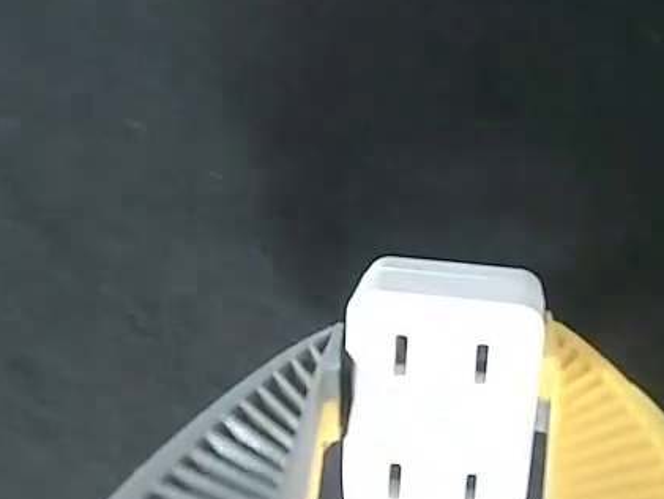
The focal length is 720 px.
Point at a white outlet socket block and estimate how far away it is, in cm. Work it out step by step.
Location: (443, 340)
Edge pixels: (349, 415), (532, 432)
Size in the image = sqrt((532 - 349)**2 + (432 - 415)**2) = 184 px
Physical size ~ 2.9 cm
Distance = focal length * physical size / size in the image = 720 * 2.9 / 184 = 11.3 cm
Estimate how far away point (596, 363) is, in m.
0.111
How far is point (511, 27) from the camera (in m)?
0.112
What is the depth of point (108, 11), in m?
0.113
